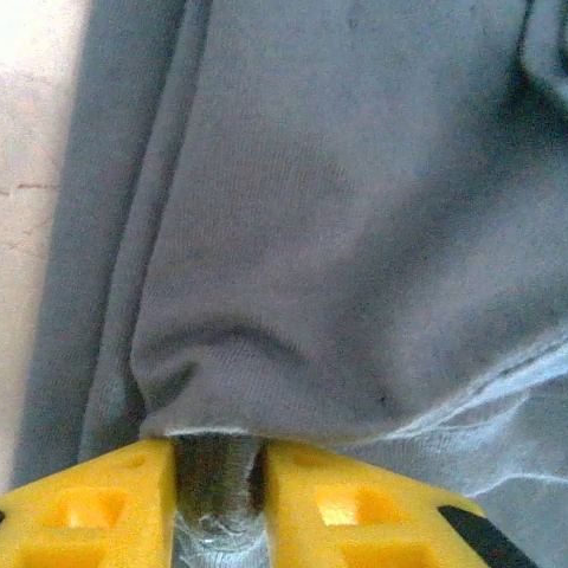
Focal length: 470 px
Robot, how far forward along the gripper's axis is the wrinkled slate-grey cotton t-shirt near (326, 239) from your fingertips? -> 2.7 centimetres more.
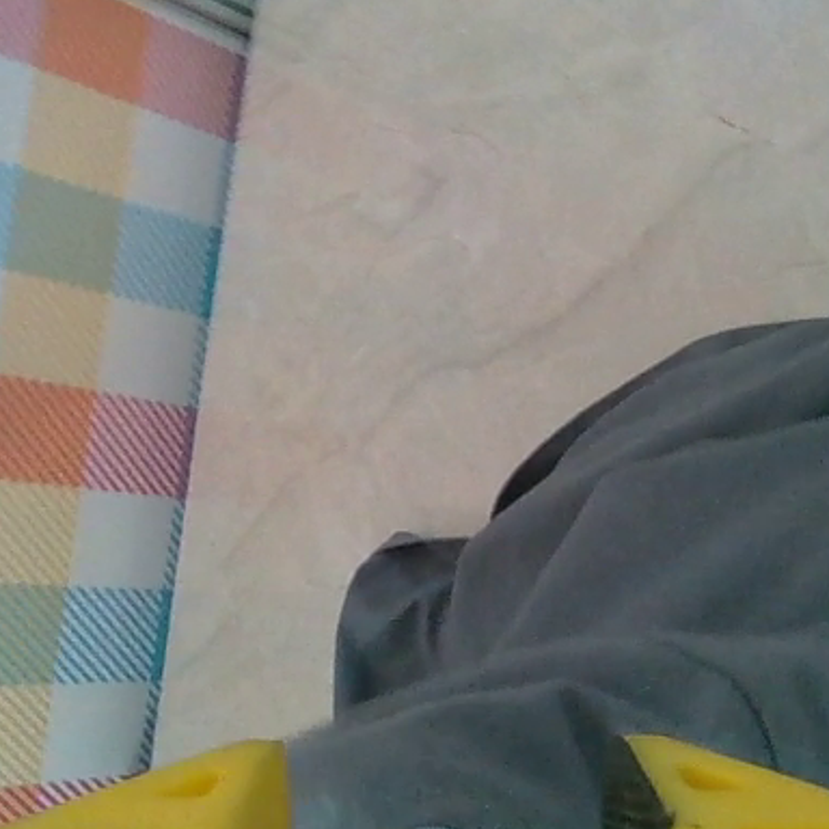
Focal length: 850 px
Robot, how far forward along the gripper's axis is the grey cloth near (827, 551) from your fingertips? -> 11.2 centimetres more.
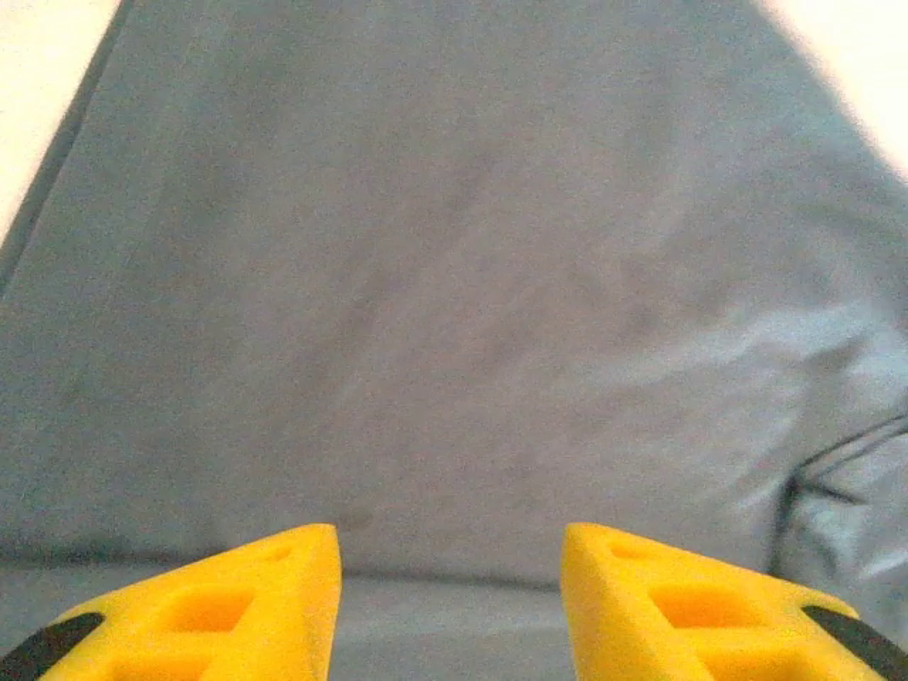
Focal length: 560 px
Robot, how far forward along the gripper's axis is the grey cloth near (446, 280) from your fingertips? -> 11.7 centimetres more.
